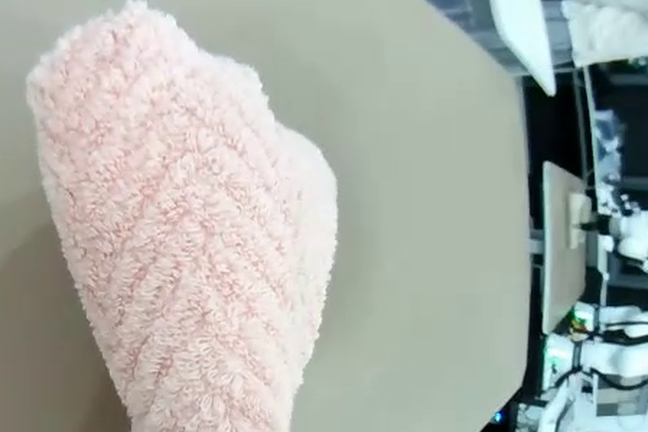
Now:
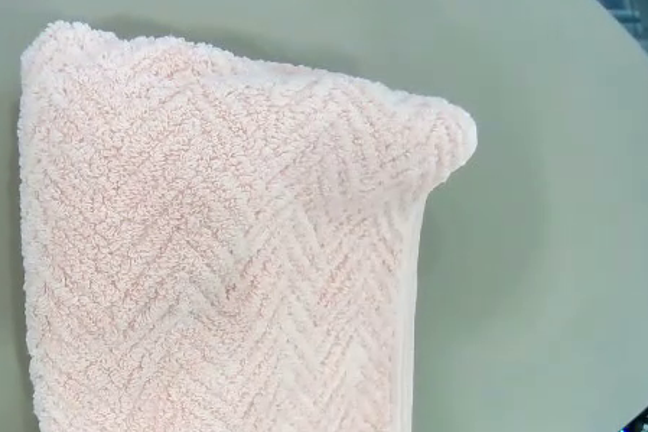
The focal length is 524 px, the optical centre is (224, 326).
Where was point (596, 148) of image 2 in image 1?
[422, 143]
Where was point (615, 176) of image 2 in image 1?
[446, 170]
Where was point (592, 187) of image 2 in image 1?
[419, 184]
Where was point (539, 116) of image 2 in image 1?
[349, 117]
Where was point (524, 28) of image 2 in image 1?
[329, 25]
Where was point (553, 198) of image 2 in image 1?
[373, 202]
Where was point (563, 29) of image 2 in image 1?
[377, 24]
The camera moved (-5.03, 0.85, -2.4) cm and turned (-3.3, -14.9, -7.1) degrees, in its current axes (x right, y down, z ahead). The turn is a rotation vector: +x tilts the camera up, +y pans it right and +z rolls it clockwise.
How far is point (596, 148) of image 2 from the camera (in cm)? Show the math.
Same point in image 1: (422, 143)
Lens distortion: too large to triangulate
Depth ≈ 44.2 cm
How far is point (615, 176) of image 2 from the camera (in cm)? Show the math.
Same point in image 1: (446, 170)
Lens distortion: too large to triangulate
Depth ≈ 47.8 cm
